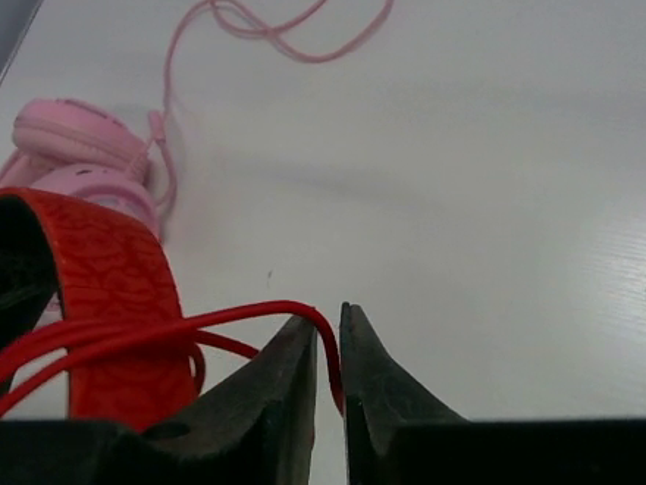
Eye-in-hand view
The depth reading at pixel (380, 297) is 386 mm.
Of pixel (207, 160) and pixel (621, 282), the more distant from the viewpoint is pixel (207, 160).
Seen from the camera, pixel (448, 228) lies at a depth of 382 mm.
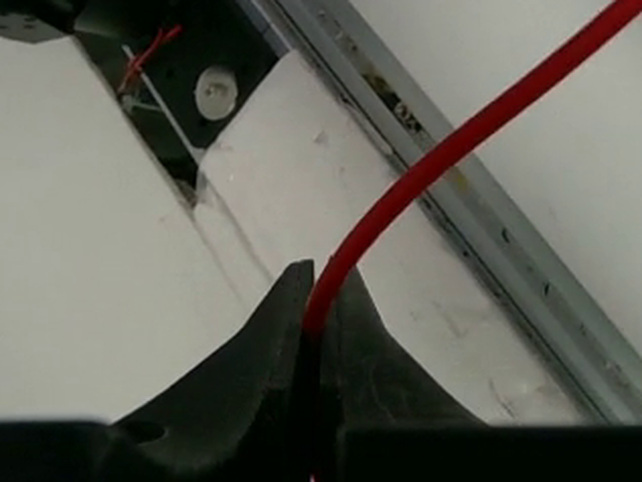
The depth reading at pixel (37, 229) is 541 mm.
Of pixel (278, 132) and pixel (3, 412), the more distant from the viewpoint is pixel (3, 412).
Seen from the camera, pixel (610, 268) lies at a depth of 303 mm.
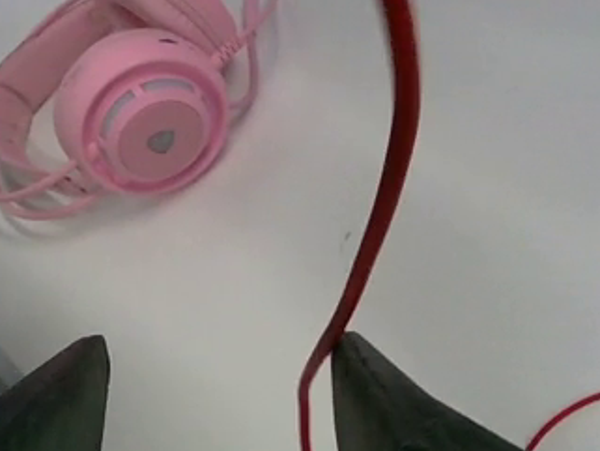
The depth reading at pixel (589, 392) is 348 mm.
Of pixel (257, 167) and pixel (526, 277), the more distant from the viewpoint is pixel (257, 167).
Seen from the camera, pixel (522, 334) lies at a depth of 369 mm.
